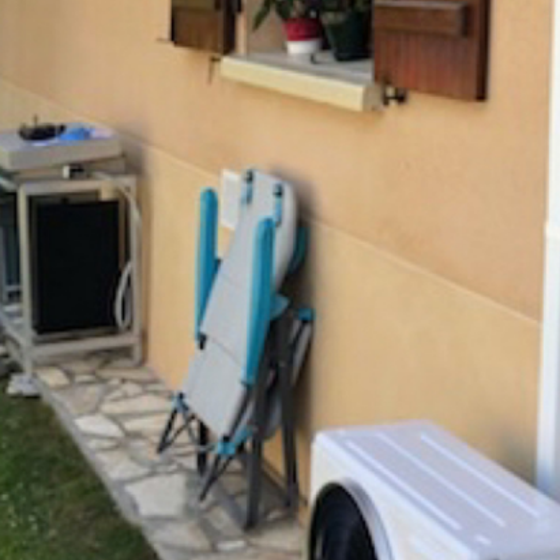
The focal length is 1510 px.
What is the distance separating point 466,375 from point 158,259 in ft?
10.7

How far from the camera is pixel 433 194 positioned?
413cm

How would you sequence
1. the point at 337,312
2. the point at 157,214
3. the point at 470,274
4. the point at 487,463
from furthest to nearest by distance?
the point at 157,214, the point at 337,312, the point at 470,274, the point at 487,463

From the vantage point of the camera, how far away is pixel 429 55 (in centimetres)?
401

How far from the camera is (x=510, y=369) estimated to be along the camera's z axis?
366 centimetres

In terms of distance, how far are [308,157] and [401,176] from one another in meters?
0.83

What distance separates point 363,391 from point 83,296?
2.84 metres

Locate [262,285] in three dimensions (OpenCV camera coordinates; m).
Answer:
(-0.06, 0.02, 5.00)

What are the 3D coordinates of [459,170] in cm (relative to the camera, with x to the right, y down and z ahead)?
(47, -29, 396)

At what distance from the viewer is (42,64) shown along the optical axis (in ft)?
31.4

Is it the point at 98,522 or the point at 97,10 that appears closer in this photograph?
the point at 98,522

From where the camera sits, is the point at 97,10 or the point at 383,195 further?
the point at 97,10

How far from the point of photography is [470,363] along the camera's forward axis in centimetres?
391

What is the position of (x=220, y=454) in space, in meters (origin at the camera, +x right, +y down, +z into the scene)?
(-0.20, 0.59, 5.18)

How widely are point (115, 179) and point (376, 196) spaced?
282cm

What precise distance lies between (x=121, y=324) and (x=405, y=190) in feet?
10.7

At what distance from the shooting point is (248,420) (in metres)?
5.13

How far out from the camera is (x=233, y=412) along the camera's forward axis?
5101 mm

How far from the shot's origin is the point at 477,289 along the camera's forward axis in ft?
12.7

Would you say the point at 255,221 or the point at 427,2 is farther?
the point at 255,221

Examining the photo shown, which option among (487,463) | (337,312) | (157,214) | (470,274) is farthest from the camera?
(157,214)

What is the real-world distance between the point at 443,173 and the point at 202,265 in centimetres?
187

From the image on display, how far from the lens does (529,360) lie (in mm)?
3558
